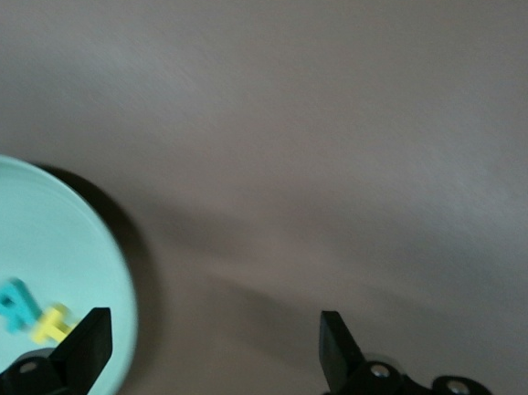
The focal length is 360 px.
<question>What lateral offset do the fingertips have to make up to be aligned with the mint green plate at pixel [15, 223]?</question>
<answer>left by 5.9 inches</answer>
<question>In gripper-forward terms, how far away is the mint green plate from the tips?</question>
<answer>3.5 inches</answer>
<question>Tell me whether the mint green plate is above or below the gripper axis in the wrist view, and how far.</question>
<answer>up by 1.3 inches</answer>
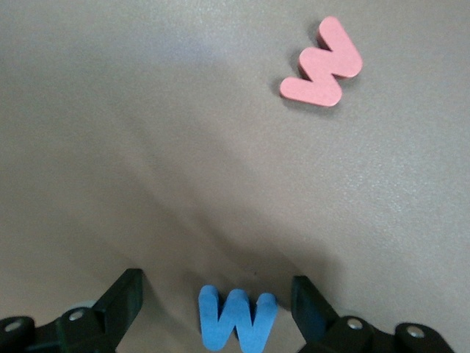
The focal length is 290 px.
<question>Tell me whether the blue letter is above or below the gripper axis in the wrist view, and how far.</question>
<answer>down by 0.2 inches</answer>
